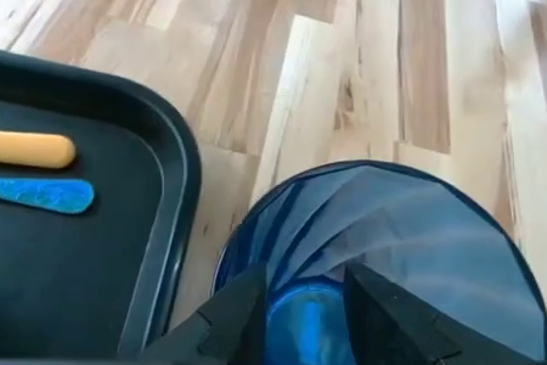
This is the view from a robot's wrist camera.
Does a leftward nudge carry the spoon @ [61, 196] away from the centre or toward the centre of the image?
A: toward the centre
B: away from the centre
B
Quick one, camera's view: which side of the spoon @ [61, 196] is closer to the gripper, right or left?
A: left
B: right
B
If this photo were mirrored left to right, would the orange handle @ [45, 150] end up on the right half?
A: yes
B: no
A
